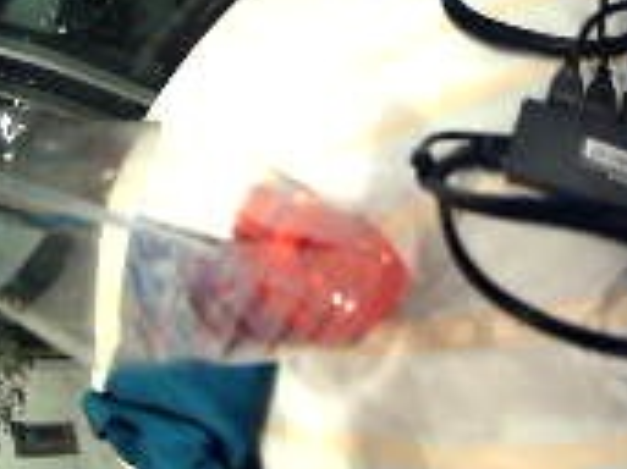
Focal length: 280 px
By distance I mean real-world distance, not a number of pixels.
measured distance point (x=471, y=437) to point (x=419, y=38): 24 cm.
nearer of point (x=192, y=426) and point (x=471, y=437): Point (x=471, y=437).
point (x=313, y=386) camera depth: 16 cm.
point (x=280, y=56) camera distance: 27 cm.
point (x=500, y=100) distance from viewpoint: 13 cm.
